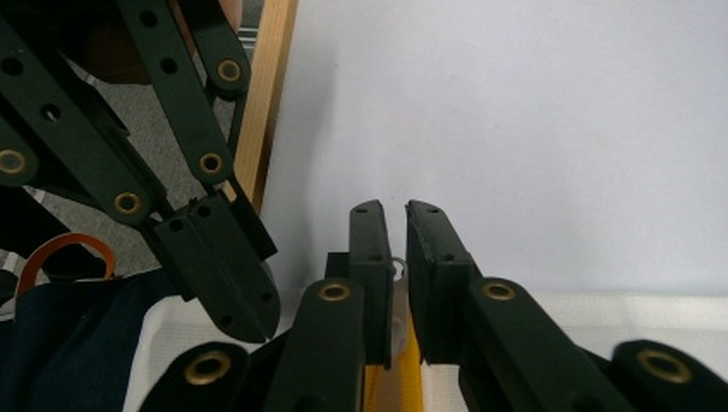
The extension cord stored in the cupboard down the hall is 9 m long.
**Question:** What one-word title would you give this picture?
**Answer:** Grippers

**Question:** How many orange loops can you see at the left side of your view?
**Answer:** Just one

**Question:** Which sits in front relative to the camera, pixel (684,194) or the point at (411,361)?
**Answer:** The point at (411,361).

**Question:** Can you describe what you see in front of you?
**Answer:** Two dark grippers reach over a white surface with a wooden edge on the left, and something yellow lies between the jaws of the nearer one.

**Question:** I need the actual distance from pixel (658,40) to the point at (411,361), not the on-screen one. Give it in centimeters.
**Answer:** ~18.9 cm.

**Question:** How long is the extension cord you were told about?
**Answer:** 9 m

